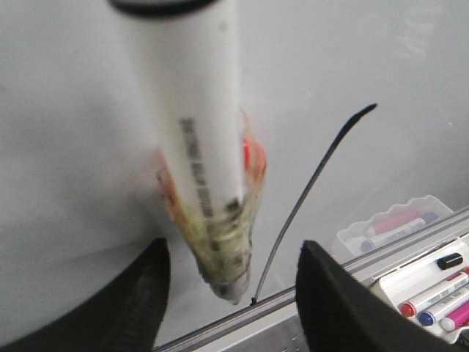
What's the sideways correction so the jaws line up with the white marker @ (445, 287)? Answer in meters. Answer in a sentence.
It's 0.266 m to the right.
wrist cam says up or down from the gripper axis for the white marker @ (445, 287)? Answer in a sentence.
Move the hand down.
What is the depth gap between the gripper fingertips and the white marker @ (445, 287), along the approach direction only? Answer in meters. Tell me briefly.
Close to 0.270 m.
